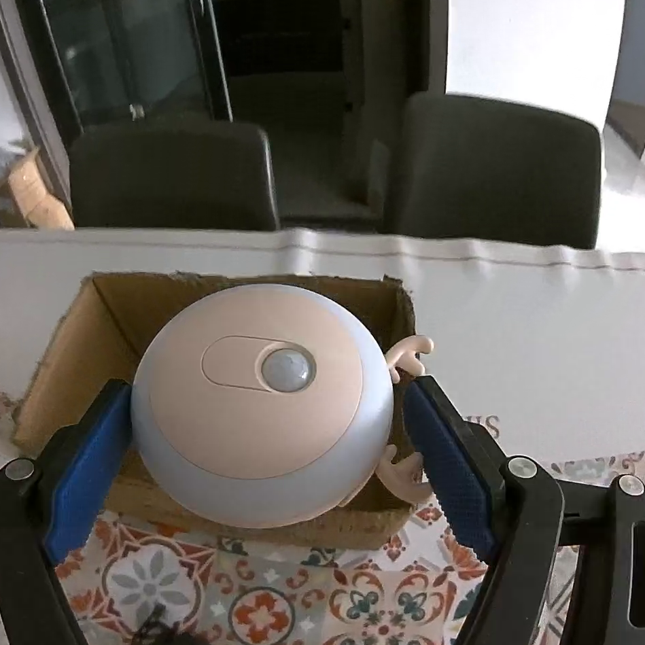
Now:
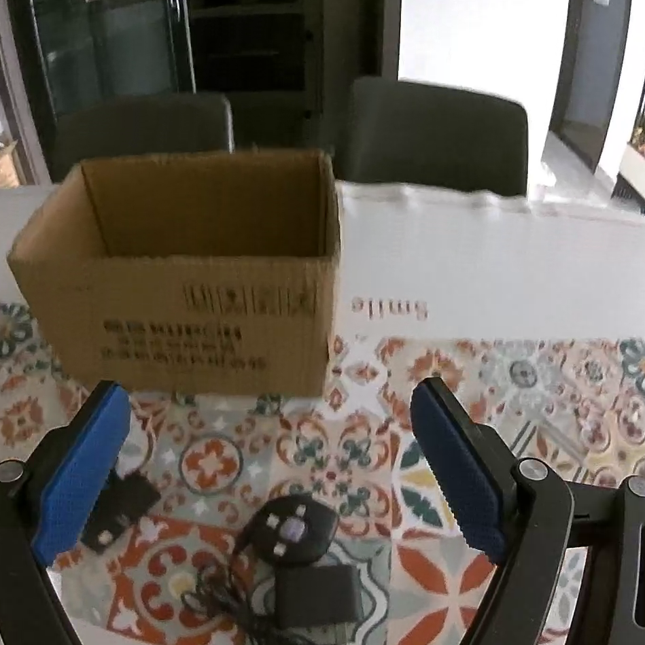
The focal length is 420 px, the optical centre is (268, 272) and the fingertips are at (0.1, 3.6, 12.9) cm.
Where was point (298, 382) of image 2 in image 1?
[355, 530]
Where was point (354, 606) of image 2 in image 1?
out of view
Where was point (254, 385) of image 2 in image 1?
[308, 533]
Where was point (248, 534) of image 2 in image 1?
out of view
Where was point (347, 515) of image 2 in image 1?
out of view
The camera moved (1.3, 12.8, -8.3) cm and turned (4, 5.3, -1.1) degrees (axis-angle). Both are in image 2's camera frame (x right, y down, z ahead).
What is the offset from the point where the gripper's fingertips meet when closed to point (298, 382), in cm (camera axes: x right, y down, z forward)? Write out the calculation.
Match in image 1: (355, 530)
Lens distortion: too large to triangulate
Estimated depth ≈ 32.2 cm
Right of the camera ≈ 2.4 cm
Down from the camera ≈ 8.6 cm
Offset = (right, down, depth) - fingertips = (2.4, 8.6, 32.2) - (0.1, 3.6, 12.9) = (2.3, 5.0, 19.3) cm
Is that point where the fingertips would close? no
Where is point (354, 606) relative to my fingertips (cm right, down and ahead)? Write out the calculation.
Match in image 1: out of view, so can't triangulate
Estimated depth ≈ 18.9 cm
Right of the camera ≈ 5.2 cm
Down from the camera ≈ 20.1 cm
Offset = (right, down, depth) - fingertips = (5.2, 20.1, 18.9) - (0.1, 3.6, 12.9) = (5.1, 16.5, 6.0) cm
Is that point where the fingertips would close? no
